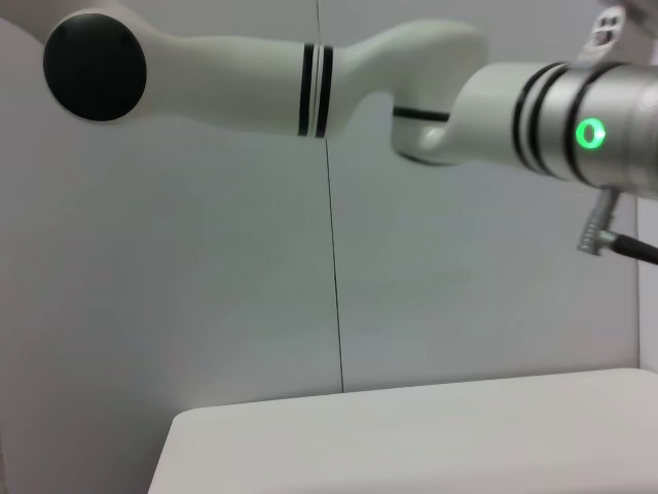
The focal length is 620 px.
Input: How far back from the lens is the surface at <377, 199> (mm)? Answer in a sentence.
Output: The camera is 754 millimeters from the surface at <377, 199>.
Input: How far back from the lens is the surface at <625, 279> (mm)? Answer in a sentence.
Output: The camera is 806 millimeters from the surface at <625, 279>.
Input: How far back from the lens is the surface at <471, 368> (mm)? Answer in a sentence.
Output: The camera is 818 millimeters from the surface at <471, 368>.
Input: How far back from the lens is the surface at <354, 412> (mm)? Answer in a sentence.
Output: The camera is 753 millimeters from the surface at <354, 412>.
Input: How far back from the lens is the surface at <390, 364> (mm)? Answer in a sentence.
Output: The camera is 804 millimeters from the surface at <390, 364>.
